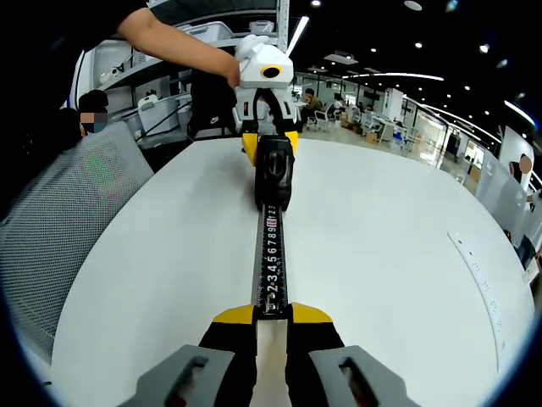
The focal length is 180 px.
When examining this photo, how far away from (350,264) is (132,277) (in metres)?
0.222

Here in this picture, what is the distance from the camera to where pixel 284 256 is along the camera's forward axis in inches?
6.15

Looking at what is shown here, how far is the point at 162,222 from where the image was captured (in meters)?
0.199

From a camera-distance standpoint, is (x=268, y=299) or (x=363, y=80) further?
(x=363, y=80)

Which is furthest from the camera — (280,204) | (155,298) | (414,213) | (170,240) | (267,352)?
(414,213)

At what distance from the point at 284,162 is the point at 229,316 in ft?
0.566

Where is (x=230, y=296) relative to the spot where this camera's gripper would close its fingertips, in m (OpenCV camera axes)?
(-0.039, 0.005, 0.010)

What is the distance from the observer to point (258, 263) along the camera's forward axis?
0.155 meters

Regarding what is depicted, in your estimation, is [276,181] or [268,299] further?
[276,181]

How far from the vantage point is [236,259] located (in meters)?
0.166

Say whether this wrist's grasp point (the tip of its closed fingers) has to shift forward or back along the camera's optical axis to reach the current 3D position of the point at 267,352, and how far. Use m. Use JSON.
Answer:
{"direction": "back", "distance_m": 0.025}

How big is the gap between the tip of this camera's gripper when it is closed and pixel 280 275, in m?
0.019

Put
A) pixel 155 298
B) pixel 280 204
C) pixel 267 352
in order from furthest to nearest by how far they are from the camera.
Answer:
pixel 280 204 → pixel 155 298 → pixel 267 352

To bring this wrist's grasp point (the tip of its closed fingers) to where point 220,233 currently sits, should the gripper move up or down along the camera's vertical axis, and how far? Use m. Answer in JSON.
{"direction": "up", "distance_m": 0.042}

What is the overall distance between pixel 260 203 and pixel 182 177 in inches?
7.22

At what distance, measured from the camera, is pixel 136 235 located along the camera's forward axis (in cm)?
17.7

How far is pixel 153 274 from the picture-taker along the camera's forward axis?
0.140 m

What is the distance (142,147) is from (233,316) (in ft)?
4.161

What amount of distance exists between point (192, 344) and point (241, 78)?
0.956ft

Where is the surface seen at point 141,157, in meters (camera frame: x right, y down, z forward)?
(-0.294, -0.132, 0.307)

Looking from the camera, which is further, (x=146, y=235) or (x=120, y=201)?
(x=120, y=201)

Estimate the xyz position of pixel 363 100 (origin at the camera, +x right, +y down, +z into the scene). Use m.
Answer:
(2.838, -3.620, 4.231)

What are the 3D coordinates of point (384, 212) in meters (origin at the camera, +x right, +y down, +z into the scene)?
(0.171, -0.006, 0.239)

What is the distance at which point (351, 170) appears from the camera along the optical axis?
1.141ft

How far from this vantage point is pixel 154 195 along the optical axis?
0.251 meters

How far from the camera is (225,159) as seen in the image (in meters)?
0.373

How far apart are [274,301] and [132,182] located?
35.7cm
